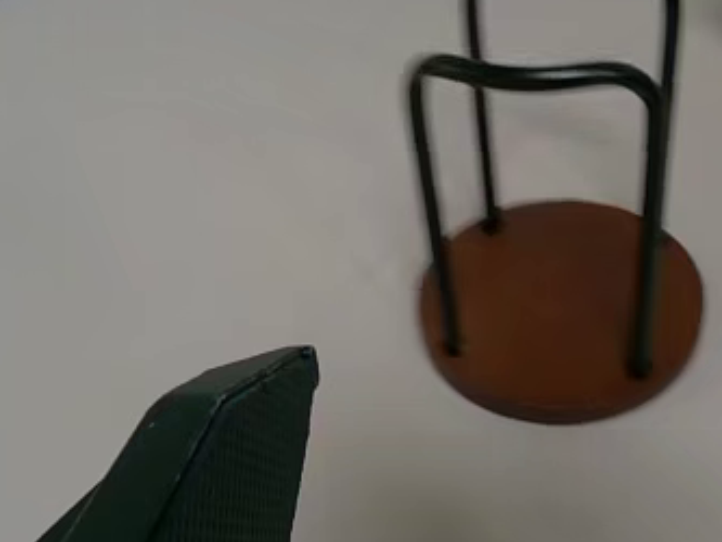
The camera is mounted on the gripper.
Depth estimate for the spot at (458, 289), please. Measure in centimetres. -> 31.5 centimetres
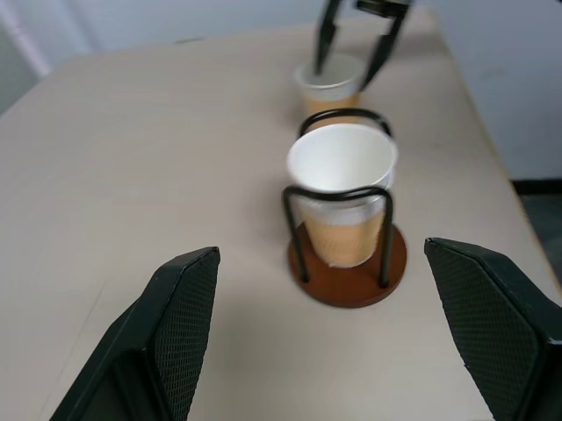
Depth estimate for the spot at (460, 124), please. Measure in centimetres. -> 38.6 centimetres
